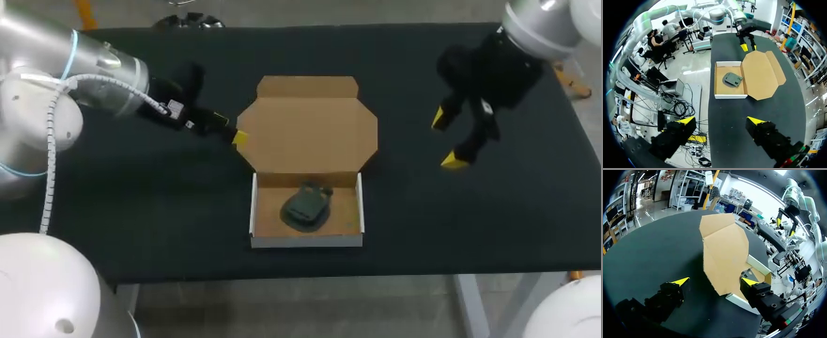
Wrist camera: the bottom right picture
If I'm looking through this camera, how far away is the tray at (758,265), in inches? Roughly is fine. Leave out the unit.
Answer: 11
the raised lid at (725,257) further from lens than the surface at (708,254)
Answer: Yep.
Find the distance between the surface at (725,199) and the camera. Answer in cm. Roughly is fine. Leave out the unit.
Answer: 359
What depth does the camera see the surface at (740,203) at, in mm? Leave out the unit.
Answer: 3665
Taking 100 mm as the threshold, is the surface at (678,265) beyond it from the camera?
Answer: Yep.
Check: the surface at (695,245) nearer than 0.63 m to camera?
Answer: Yep.
